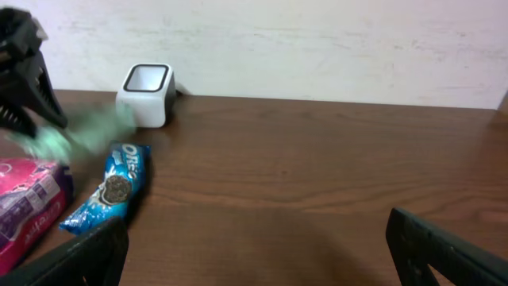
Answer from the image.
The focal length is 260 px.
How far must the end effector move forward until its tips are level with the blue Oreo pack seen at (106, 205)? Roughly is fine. Approximately 15 centimeters.
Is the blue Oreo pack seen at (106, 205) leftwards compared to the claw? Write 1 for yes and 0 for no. 1
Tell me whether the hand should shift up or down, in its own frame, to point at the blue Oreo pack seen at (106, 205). Down.
